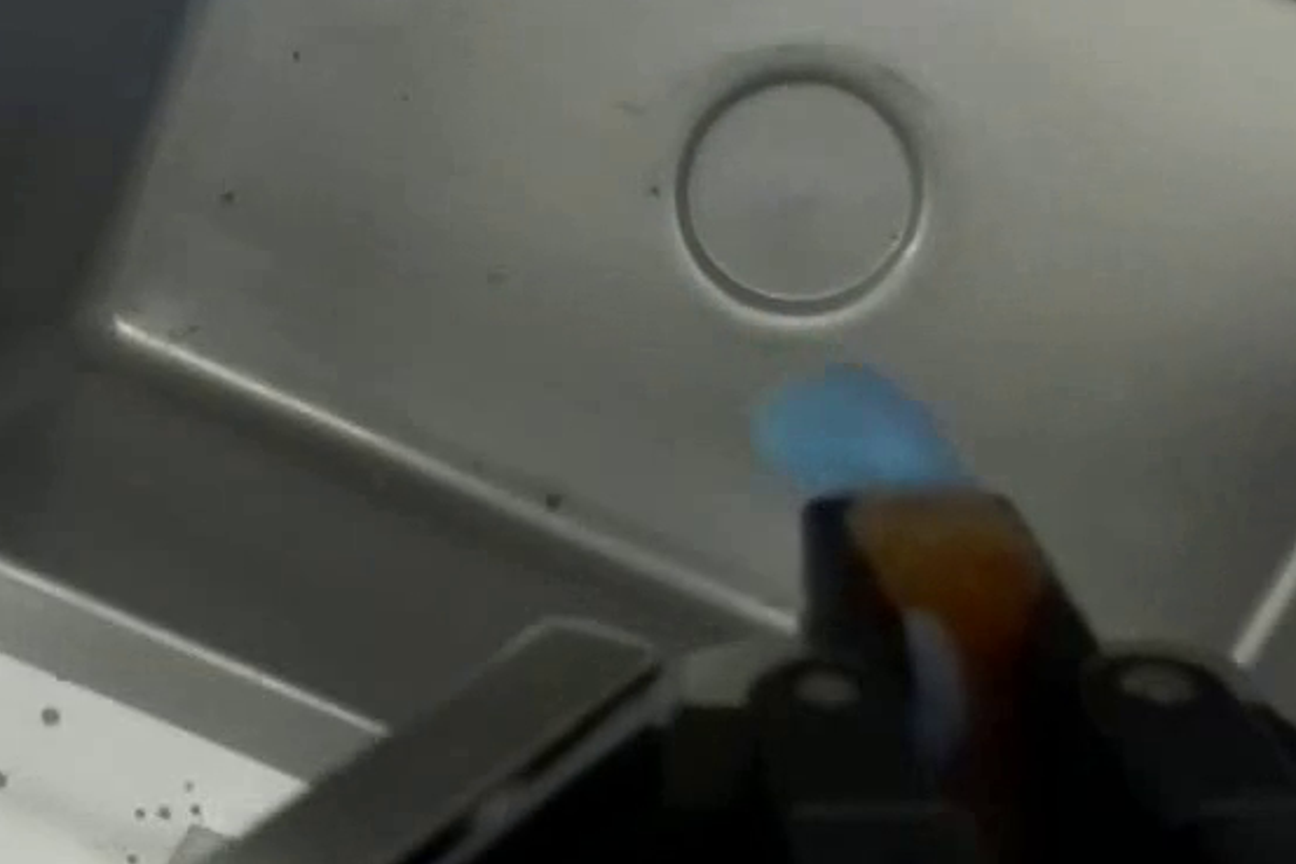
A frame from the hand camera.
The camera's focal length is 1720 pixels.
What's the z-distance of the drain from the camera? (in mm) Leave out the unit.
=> 281
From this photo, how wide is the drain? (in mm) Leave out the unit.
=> 39
